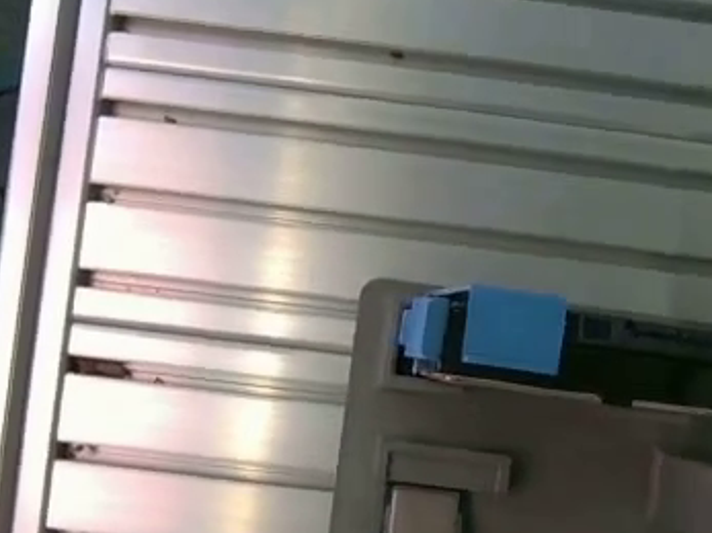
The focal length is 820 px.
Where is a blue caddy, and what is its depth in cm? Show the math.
Position in the image: (485, 333)
Endpoints: (610, 403), (622, 314)
Apparent span = sqrt((622 - 610)^2 + (403 - 314)^2) = 90 px
True span ≈ 2.5 cm
Distance from the camera = focal length * true span / apparent span = 820 * 2.5 / 90 = 22.8 cm
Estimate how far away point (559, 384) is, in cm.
22.0
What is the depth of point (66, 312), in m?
0.37
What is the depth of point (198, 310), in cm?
37.5
